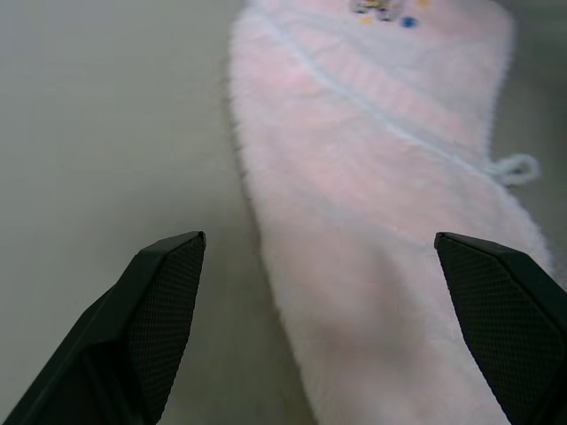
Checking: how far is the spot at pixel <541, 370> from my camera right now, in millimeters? Looks like 61 millimeters.
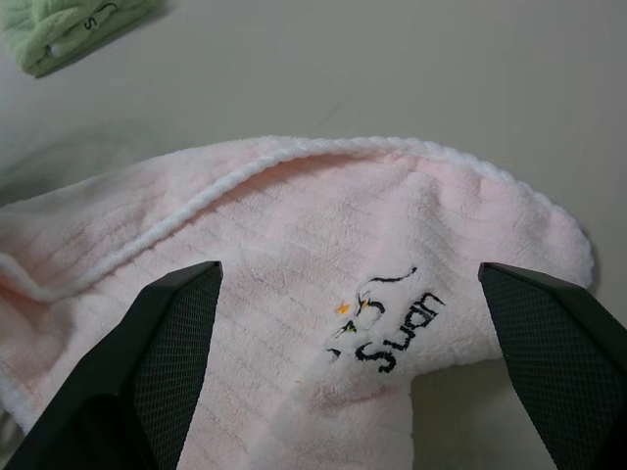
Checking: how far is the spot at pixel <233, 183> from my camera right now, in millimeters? Looks like 210 millimeters.
